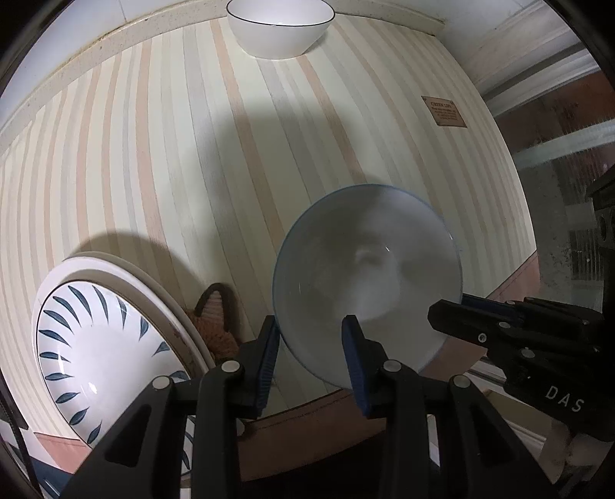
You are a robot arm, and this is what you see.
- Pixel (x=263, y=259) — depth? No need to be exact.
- about 18 cm
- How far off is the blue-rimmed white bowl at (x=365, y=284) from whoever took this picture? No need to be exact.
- about 16 cm
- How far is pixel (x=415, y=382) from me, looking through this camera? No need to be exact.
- about 7 cm
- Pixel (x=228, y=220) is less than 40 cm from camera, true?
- yes
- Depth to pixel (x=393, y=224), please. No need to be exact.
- about 14 cm
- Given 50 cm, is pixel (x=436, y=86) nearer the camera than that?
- yes
